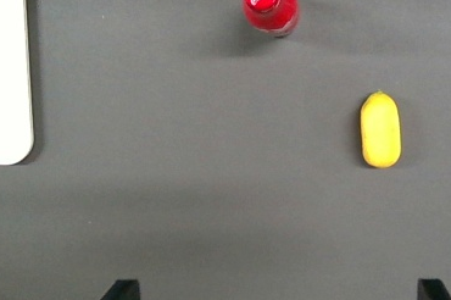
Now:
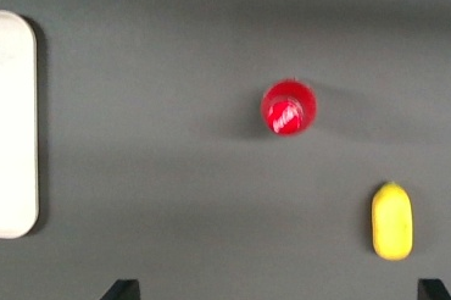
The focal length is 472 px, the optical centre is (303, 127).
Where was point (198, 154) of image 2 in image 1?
[186, 74]
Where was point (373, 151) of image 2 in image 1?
[359, 64]
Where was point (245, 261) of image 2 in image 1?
[238, 180]
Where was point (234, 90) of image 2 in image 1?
[220, 8]
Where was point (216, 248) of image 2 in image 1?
[208, 168]
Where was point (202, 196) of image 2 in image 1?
[193, 117]
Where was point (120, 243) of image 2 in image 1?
[114, 167]
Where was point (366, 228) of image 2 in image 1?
[356, 142]
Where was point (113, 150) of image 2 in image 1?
[104, 74]
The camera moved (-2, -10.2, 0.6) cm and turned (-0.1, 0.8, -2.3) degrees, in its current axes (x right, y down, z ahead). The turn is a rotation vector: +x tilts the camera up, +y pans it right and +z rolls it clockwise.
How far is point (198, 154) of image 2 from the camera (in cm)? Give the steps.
In image 1: (186, 74)
Lens distortion: small
Corrected for the turn = (186, 74) rotated by (0.1, -0.8, 2.3) degrees = (181, 68)
Disparity in y = 68 − 154 = -86 px
Pixels from centre = 68 − 127 = -59 px
Depth = (focal length × move down − pixels from centre × move ahead) ÷ disparity = (472 × (-10.2) − (-59) × 0.6) ÷ (-86) = (-4814.4 − (-35.4)) ÷ (-86) = -4779 ÷ (-86) = 55.6 cm
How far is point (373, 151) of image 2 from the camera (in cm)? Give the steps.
In image 1: (359, 64)
Lens distortion: small
Corrected for the turn = (359, 64) rotated by (0.1, -0.8, 2.3) degrees = (355, 65)
Disparity in y = 65 − 151 = -86 px
Pixels from centre = 65 − 127 = -62 px
Depth = (focal length × move down − pixels from centre × move ahead) ÷ disparity = (472 × (-10.2) − (-62) × 0.6) ÷ (-86) = (-4814.4 − (-37.2)) ÷ (-86) = -4777.2 ÷ (-86) = 55.5 cm
